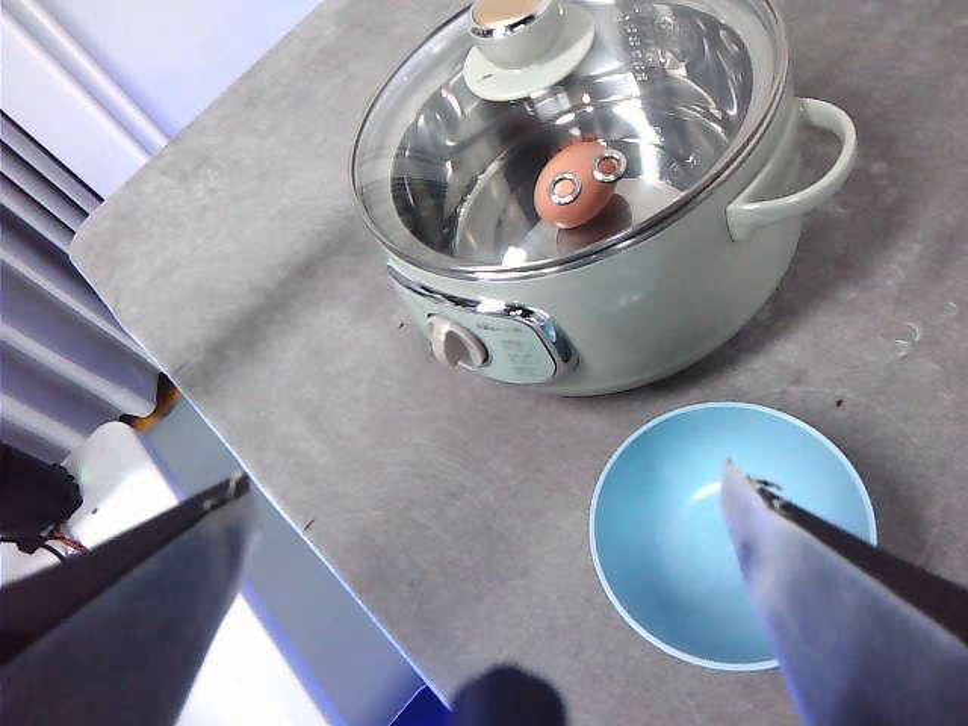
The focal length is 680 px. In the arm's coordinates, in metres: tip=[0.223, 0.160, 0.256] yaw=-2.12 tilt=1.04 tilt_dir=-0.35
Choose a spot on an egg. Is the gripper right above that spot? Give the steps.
Egg: at (575, 185)
Going straight down, the gripper lands at: (655, 715)
Gap right in the image ≈ 0.007 m, ignoring height (the point only appears left of the landing spot because of the viewpoint)
Gap up in the image ≈ 0.212 m
Image right, in the arm's axes = (cos(yaw), sin(yaw)) = (cos(-2.12), sin(-2.12)) = (-0.522, -0.853)
Image up, in the arm's axes = (-sin(yaw), cos(yaw)) = (0.853, -0.522)
Move = gap right · image right + gap up · image up = 0.007 · (-0.522, -0.853) + 0.212 · (0.853, -0.522) = (0.177, -0.117) m
Target = tip + move = (0.223, 0.160) + (0.177, -0.117) = (0.400, 0.043) m
Length of the move = √(0.177² + (-0.117)²) = 0.212 m
Lined up (within 0.02 m)? 0.212 ≥ 0.02, so no
